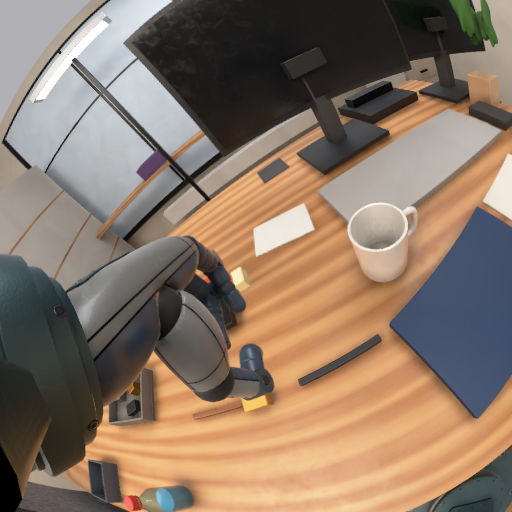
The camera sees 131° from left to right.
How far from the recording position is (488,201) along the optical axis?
249 mm

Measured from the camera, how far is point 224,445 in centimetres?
29.3

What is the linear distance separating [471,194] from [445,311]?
0.867 feet

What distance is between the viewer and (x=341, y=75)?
1.381ft

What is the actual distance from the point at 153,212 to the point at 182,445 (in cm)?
262.1

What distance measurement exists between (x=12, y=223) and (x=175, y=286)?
219.4 centimetres

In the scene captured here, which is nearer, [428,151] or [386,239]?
[386,239]

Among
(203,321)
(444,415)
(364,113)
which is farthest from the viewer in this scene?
(364,113)

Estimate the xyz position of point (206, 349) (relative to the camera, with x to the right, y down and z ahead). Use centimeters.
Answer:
(-1.9, 3.7, 8.1)

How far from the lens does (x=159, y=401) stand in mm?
424

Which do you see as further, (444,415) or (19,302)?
(444,415)

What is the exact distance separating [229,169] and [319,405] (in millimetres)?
2278

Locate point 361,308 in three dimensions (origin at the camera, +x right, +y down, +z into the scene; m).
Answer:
(0.168, 0.083, 0.322)

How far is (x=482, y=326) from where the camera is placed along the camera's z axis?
0.581ft

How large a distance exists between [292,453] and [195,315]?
1.061 ft

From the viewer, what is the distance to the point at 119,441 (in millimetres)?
401

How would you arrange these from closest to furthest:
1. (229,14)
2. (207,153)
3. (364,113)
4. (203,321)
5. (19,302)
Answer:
(19,302) → (203,321) → (229,14) → (364,113) → (207,153)

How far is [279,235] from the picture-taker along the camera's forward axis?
515 mm

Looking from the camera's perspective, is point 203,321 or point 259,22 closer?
point 203,321

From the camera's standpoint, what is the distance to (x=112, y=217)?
6.222ft

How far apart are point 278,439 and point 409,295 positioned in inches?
11.86

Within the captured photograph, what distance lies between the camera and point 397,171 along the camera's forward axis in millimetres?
402

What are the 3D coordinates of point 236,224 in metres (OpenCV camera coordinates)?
(-0.057, -0.093, 0.651)
